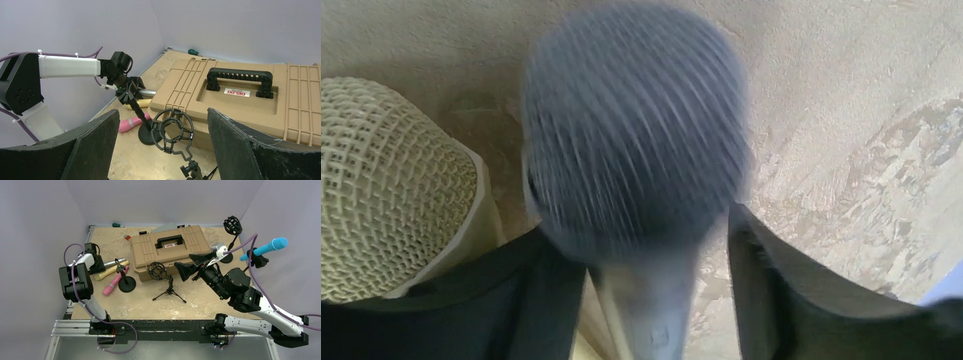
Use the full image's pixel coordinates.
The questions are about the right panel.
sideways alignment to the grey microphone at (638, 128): 0.1 inches left
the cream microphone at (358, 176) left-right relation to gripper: left
